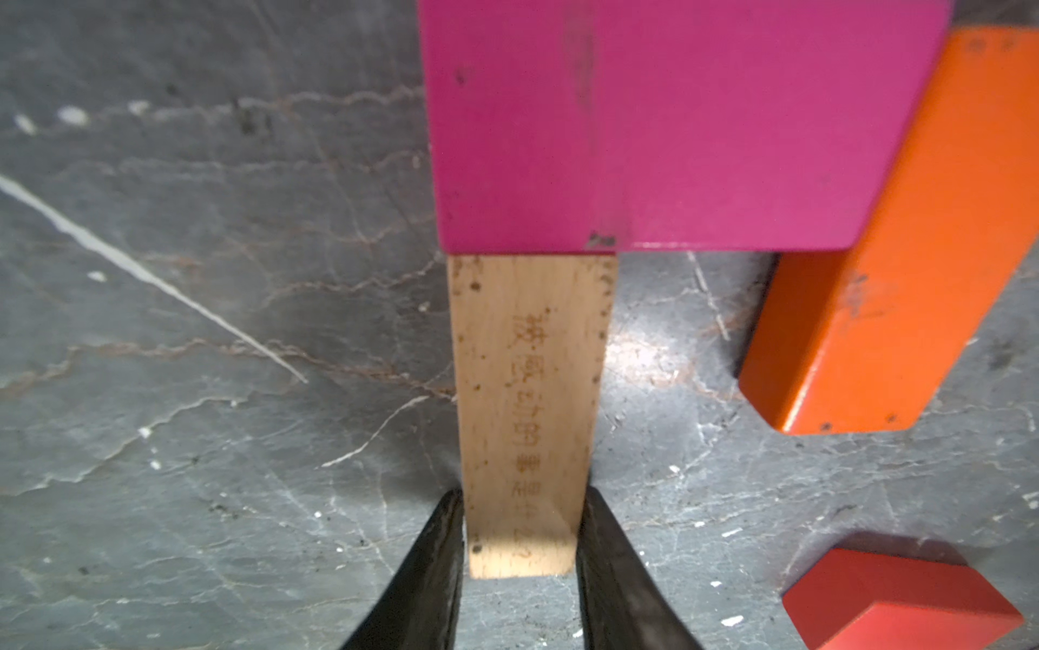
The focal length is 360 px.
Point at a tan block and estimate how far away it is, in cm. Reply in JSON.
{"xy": [526, 395], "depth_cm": 6.1}
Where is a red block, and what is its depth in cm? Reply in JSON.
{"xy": [899, 609], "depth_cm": 10.4}
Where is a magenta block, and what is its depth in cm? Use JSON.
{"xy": [647, 124], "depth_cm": 4.4}
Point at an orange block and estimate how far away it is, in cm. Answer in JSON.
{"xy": [877, 270], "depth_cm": 5.4}
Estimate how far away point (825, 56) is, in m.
0.04
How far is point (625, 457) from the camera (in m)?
0.09
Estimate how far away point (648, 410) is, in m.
0.08
